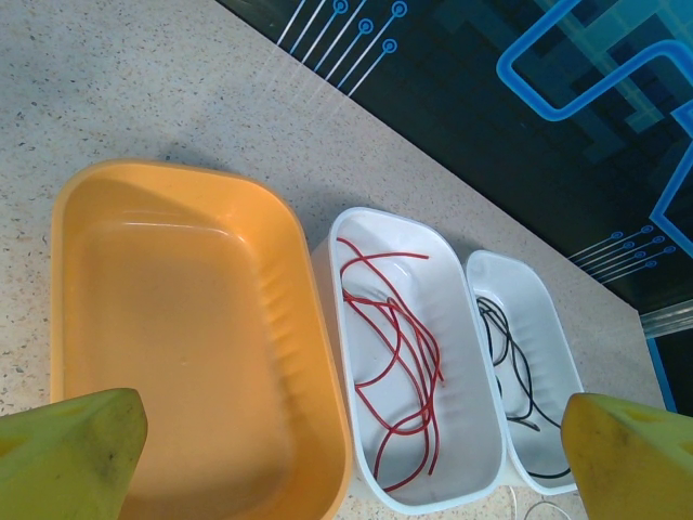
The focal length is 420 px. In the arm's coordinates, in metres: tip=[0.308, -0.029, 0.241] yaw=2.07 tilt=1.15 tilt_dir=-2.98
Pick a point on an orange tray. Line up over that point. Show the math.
Orange tray: at (67, 217)
Where the gripper would land: (127, 481)
Error right in the image ≈ -0.078 m
Error up in the image ≈ 0.128 m
Image right, in the arm's axes = (cos(yaw), sin(yaw)) = (cos(2.07), sin(2.07)) = (-0.479, 0.878)
Image up, in the arm's axes = (-sin(yaw), cos(yaw)) = (-0.878, -0.479)
Move = error right · image right + error up · image up = -0.078 · (-0.479, 0.878) + 0.128 · (-0.878, -0.479) = (-0.075, -0.130) m
Goal = tip + move = (0.308, -0.029) + (-0.075, -0.130) = (0.233, -0.159) m
Distance to move = √((-0.075)² + (-0.130)²) = 0.150 m
Lined up before the move (within 0.02 m)? 0.150 ≥ 0.02, so no
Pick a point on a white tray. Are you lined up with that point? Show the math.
White tray: at (381, 215)
Where the gripper would land: (127, 481)
Error right in the image ≈ 0.149 m
Error up in the image ≈ 0.227 m
Image right, in the arm's axes = (cos(yaw), sin(yaw)) = (cos(2.07), sin(2.07)) = (-0.479, 0.878)
Image up, in the arm's axes = (-sin(yaw), cos(yaw)) = (-0.878, -0.479)
Move = error right · image right + error up · image up = 0.149 · (-0.479, 0.878) + 0.227 · (-0.878, -0.479) = (-0.271, 0.022) m
Goal = tip + move = (0.308, -0.029) + (-0.271, 0.022) = (0.037, -0.007) m
Distance to move = √((-0.271)² + 0.022²) = 0.272 m
Lined up (within 0.02 m)? 0.272 ≥ 0.02, so no
